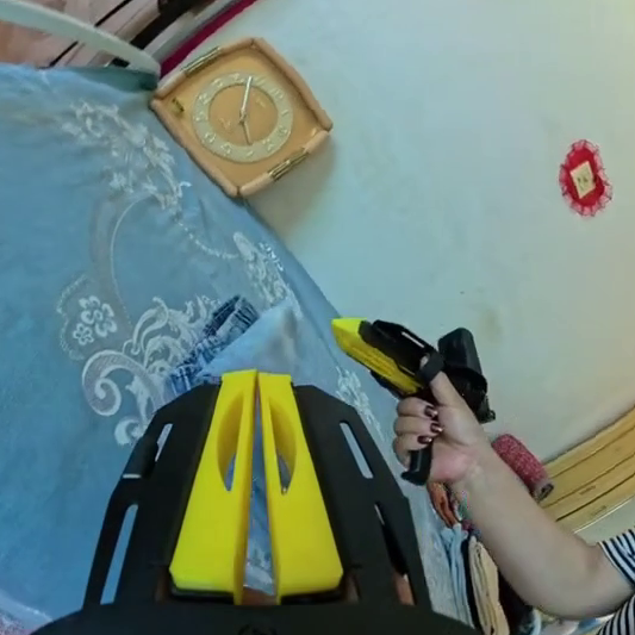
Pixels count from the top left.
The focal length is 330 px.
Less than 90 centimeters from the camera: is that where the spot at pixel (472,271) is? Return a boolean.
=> False
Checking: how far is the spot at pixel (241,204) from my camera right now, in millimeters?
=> Looks like 1111 millimeters.
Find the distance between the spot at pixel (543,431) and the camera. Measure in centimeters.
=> 191.2 centimeters.
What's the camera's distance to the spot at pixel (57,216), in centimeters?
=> That's 32.5 centimeters.
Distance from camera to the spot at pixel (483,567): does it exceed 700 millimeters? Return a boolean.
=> True
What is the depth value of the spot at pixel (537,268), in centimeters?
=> The depth is 142.9 centimeters.
